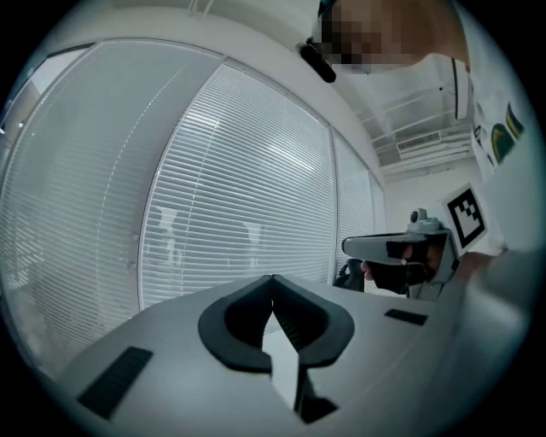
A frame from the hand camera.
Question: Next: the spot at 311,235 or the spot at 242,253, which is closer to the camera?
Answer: The spot at 242,253, by the look of it.

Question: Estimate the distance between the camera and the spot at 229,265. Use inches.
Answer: Its depth is about 18.7 inches.

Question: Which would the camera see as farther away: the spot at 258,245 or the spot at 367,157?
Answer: The spot at 367,157.

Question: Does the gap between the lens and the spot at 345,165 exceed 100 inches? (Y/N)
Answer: N

